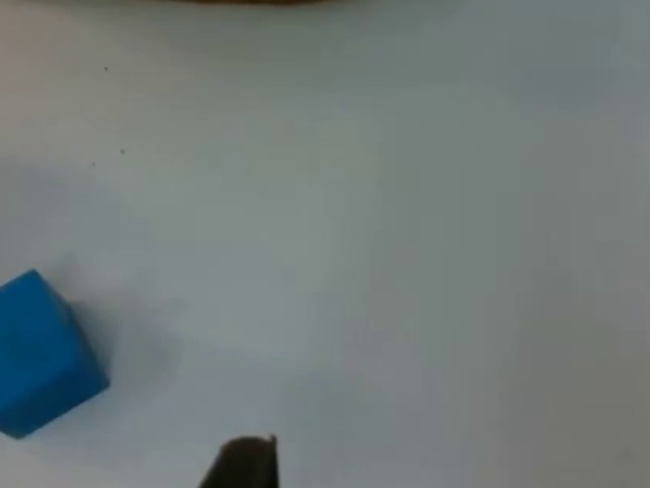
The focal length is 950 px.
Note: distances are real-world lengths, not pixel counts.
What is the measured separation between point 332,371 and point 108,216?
141 millimetres

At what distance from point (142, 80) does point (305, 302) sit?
0.156 metres

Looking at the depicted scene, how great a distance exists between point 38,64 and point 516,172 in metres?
0.265

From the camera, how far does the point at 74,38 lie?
1.734 feet

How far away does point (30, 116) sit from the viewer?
0.512 meters

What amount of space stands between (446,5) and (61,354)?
10.83 inches

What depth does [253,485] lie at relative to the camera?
10.1cm

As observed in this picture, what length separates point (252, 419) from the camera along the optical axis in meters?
0.445

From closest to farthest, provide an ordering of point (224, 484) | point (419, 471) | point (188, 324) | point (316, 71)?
1. point (224, 484)
2. point (419, 471)
3. point (188, 324)
4. point (316, 71)

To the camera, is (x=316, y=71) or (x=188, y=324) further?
(x=316, y=71)

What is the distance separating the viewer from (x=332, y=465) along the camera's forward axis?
0.435 m

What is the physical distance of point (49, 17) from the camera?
534 mm

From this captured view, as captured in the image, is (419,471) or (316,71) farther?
(316,71)

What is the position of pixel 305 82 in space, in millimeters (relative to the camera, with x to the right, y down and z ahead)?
(-10, -87, 509)

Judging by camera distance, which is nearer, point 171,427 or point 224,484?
point 224,484

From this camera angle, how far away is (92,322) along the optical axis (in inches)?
18.40

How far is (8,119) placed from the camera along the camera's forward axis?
51.2 cm

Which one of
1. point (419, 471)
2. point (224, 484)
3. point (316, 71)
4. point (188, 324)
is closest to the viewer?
point (224, 484)

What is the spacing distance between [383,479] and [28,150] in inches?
9.89

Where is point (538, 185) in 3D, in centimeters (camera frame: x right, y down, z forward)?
(10.7, -2.9, 47.9)

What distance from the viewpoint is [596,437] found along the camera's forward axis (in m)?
0.432

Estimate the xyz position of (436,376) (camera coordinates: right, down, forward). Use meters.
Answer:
(0.052, 0.062, 0.447)

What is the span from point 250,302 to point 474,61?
0.576ft
